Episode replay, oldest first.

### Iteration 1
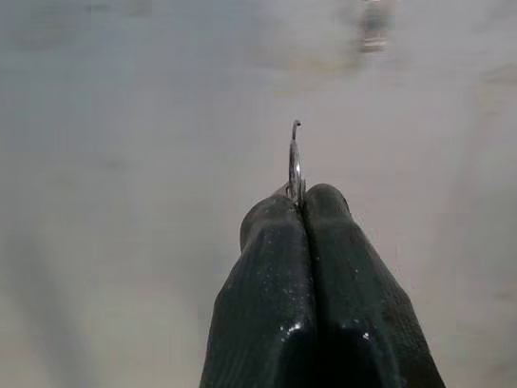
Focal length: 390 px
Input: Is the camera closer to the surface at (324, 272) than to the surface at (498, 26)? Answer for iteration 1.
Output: yep

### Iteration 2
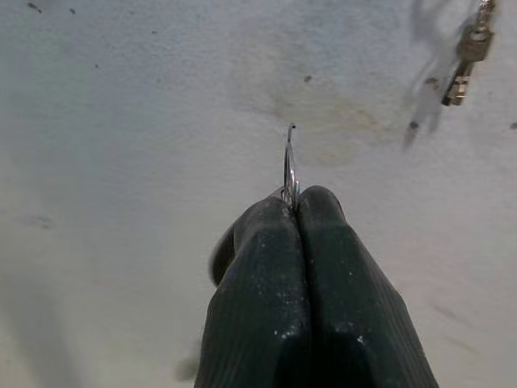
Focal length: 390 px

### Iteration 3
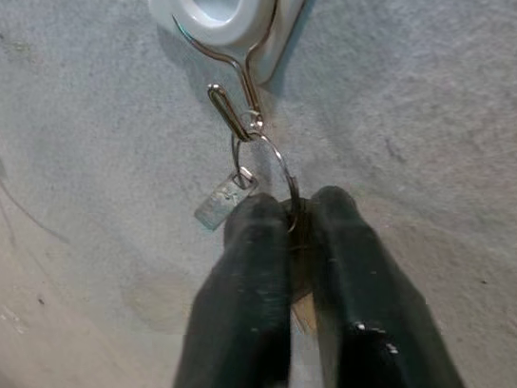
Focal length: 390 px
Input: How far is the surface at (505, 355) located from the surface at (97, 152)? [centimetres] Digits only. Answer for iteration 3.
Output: 16.3
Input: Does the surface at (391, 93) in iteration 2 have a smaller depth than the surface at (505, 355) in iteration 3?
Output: nope
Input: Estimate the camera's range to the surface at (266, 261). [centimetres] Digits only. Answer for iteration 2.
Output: 6.5
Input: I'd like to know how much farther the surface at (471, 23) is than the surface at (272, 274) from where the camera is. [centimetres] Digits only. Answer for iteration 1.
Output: 33.4
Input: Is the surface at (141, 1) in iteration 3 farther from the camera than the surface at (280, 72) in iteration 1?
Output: nope
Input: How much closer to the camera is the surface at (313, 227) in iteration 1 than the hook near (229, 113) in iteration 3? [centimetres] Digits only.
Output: 3.3
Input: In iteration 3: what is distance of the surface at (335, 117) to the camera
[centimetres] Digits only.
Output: 9.6
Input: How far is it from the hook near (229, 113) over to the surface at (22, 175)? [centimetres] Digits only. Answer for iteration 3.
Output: 16.2
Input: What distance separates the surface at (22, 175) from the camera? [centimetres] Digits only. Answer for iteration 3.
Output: 21.5
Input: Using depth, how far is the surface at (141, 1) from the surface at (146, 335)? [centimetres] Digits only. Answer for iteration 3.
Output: 19.6
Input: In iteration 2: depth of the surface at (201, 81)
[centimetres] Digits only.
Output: 24.0
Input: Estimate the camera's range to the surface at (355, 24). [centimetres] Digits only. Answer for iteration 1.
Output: 39.7
